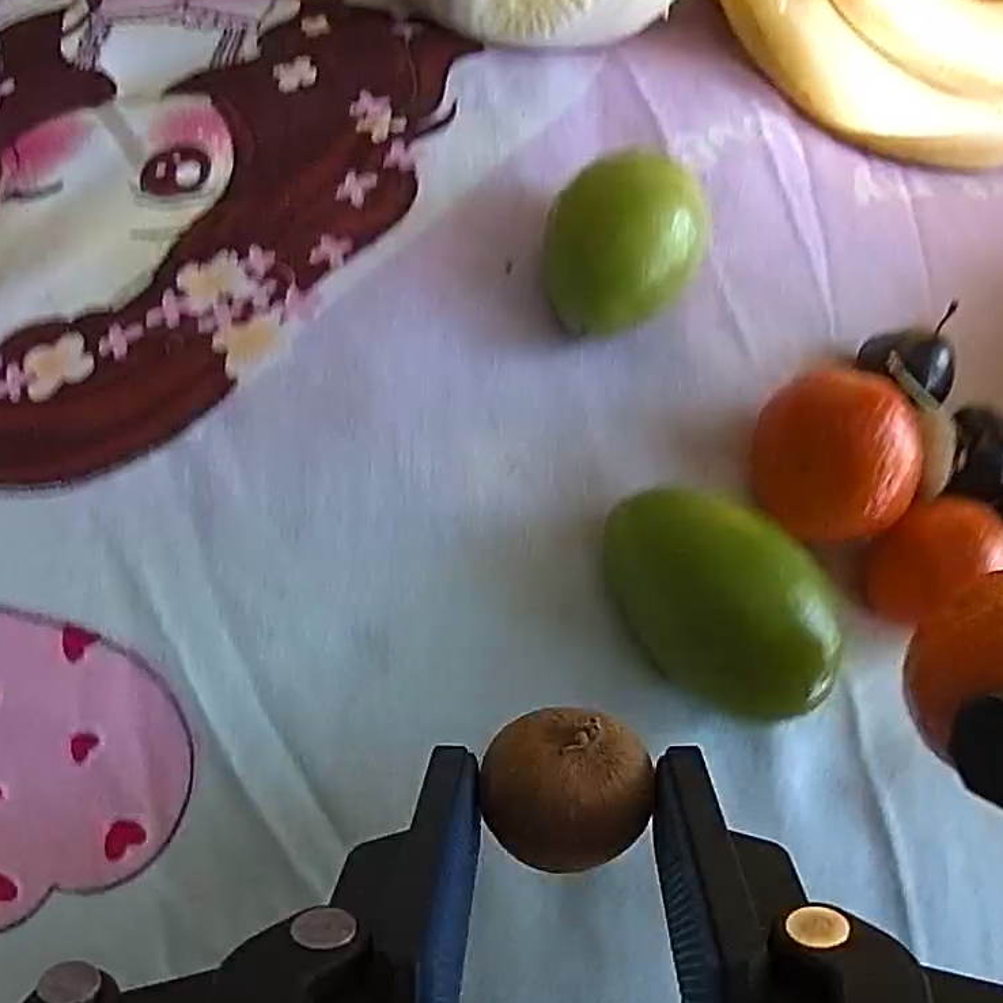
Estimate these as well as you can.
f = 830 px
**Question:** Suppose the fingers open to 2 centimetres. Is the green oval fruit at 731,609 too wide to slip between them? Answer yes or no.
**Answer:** Yes.

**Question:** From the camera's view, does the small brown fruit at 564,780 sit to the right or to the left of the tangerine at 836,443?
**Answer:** Left.

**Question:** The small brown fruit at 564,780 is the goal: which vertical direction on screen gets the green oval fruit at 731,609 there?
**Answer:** Down.

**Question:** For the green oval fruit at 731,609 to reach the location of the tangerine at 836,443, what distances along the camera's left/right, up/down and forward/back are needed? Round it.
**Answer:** 3 centimetres right, then 3 centimetres up, then 2 centimetres forward.

